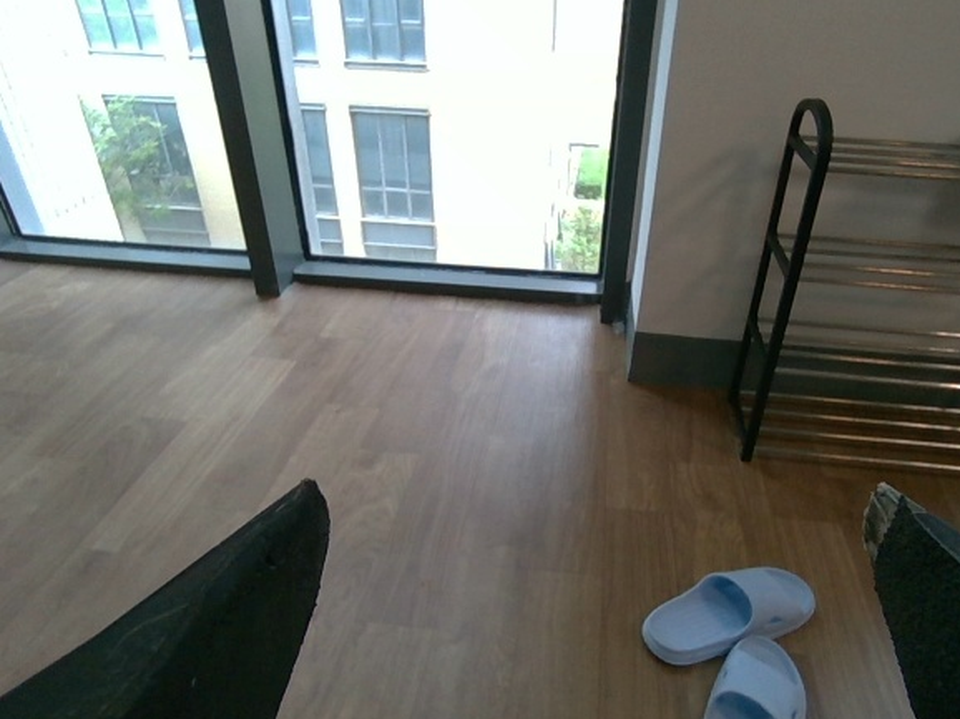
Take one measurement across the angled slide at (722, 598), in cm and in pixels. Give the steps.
Actual size: about 7.8 cm
Opposite edges: (714, 573), (736, 641)
Size in pixels = sqrt((736 - 714)^2 + (641 - 573)^2) = 71 px
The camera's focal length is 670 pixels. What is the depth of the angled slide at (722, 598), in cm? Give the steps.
Depth = focal length * actual size / size in pixels = 670 * 7.8 / 71 = 73.6 cm
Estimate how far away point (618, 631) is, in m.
0.733
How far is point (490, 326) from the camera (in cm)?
136.8
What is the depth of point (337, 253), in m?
1.695
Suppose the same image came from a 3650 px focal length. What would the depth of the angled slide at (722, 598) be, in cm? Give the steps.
Depth = focal length * actual size / size in pixels = 3650 * 7.8 / 71 = 401.0 cm
